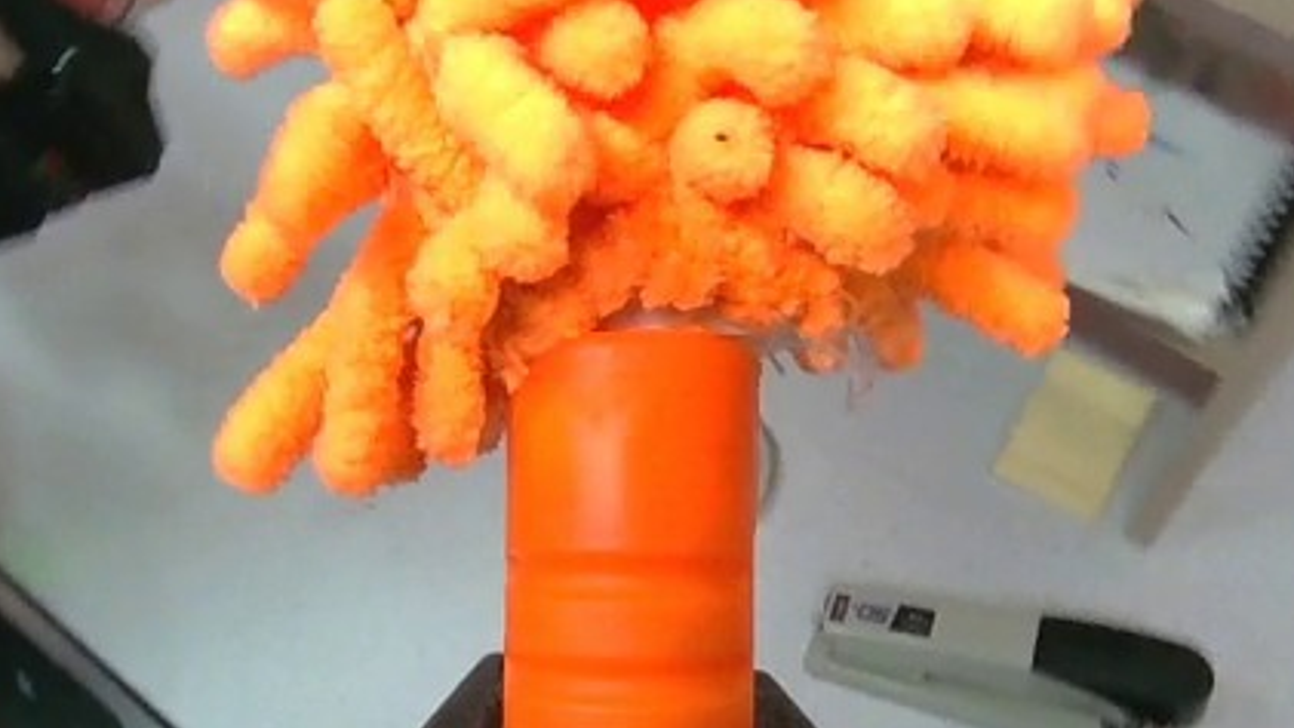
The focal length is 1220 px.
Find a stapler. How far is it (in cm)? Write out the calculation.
Pixel: (1031, 674)
Edge pixels: (823, 608), (1197, 721)
Size in the image = sqrt((1197 - 823)^2 + (721 - 608)^2) = 391 px
Real size: about 14.3 cm
Depth = focal length * real size / size in the image = 1220 * 14.3 / 391 = 44.6 cm
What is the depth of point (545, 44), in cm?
9.7
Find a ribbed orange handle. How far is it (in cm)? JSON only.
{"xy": [634, 425], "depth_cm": 10.6}
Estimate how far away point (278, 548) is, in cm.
53.6
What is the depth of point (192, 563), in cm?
53.2
